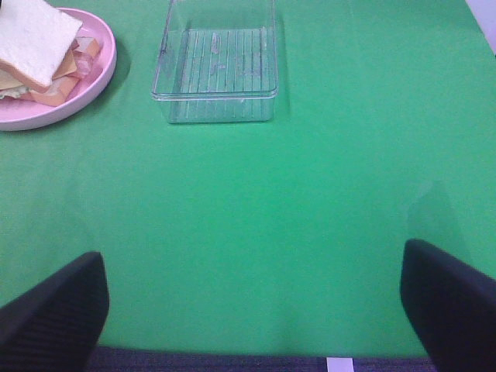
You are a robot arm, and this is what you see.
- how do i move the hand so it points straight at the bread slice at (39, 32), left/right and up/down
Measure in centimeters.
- Move the gripper 22.9cm left and 6.1cm up.
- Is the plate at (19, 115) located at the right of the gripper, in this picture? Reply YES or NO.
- NO.
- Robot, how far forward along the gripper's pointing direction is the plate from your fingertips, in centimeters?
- Looks like 34.4cm.
